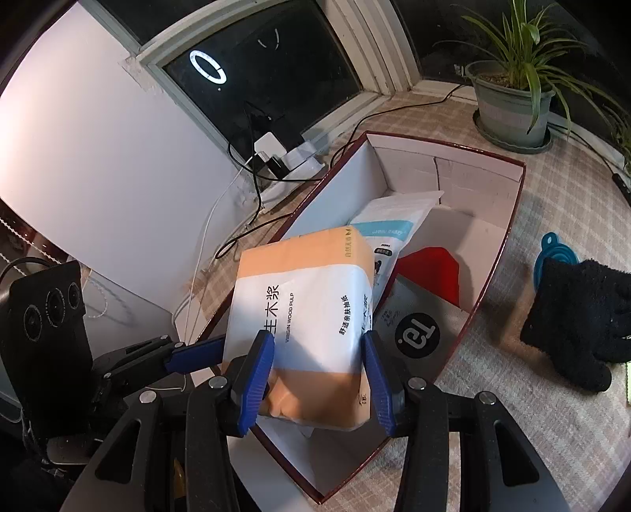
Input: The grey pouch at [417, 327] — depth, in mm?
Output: 184 millimetres
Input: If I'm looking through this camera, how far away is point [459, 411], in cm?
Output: 6.4 centimetres
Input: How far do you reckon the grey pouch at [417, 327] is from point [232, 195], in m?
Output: 0.370 metres
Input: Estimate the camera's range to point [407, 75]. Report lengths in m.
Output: 0.407 metres
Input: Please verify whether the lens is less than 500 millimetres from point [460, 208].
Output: yes
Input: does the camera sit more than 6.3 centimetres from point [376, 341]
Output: yes
